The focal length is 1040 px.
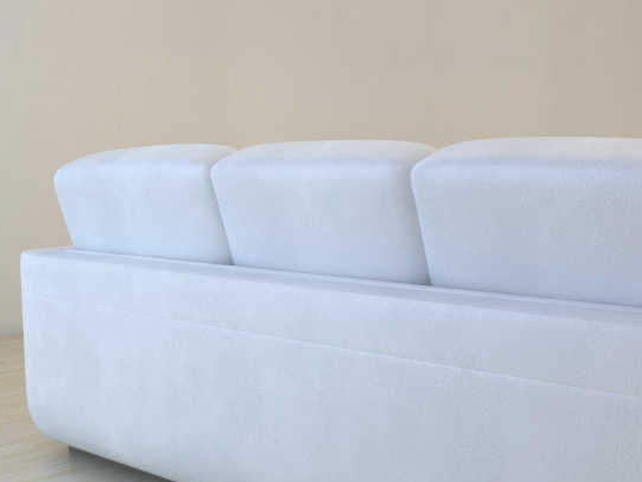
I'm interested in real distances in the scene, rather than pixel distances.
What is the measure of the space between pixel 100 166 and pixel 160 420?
0.68m

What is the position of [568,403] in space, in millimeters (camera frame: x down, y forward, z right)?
(264, 1698, 400)

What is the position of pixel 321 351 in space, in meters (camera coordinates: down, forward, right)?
(0.22, 2.07, 0.00)

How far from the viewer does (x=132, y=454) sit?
8.38ft

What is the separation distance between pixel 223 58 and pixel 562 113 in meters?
3.51

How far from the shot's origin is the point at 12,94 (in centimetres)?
475

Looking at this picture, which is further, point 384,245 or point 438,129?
point 438,129

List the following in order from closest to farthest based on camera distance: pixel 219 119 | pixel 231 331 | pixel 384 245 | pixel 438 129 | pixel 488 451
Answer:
pixel 488 451 < pixel 384 245 < pixel 231 331 < pixel 219 119 < pixel 438 129

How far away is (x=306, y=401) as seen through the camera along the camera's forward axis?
2.10 metres

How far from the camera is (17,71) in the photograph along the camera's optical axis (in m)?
4.77

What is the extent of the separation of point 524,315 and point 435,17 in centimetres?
550

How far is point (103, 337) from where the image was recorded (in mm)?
2578

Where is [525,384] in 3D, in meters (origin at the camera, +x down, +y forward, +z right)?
(0.24, 1.75, 0.34)

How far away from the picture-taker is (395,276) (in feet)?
6.90

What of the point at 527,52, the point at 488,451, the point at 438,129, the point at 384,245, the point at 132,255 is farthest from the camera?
the point at 527,52

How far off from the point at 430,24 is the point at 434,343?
5.36m

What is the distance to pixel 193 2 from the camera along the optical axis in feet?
18.1

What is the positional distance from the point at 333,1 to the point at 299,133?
0.83 metres

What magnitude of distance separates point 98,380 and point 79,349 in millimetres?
105

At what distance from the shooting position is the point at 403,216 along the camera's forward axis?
2040mm

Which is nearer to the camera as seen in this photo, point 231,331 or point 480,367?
point 480,367

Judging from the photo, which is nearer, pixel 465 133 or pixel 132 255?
pixel 132 255

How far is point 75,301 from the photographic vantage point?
265 centimetres
